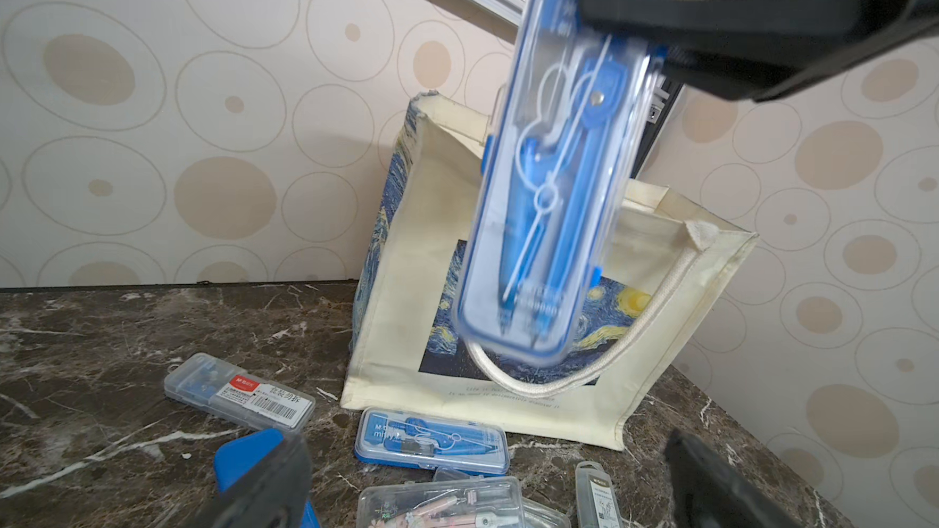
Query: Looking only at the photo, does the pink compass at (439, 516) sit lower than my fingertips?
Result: yes
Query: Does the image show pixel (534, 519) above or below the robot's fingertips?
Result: below
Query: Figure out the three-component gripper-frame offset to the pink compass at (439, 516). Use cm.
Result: left by 3.9; down by 22.5; forward by 10.8
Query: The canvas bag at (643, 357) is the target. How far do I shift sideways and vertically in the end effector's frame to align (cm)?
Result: right by 18.8; down by 21.3
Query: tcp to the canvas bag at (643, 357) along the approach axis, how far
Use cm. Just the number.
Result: 26.8
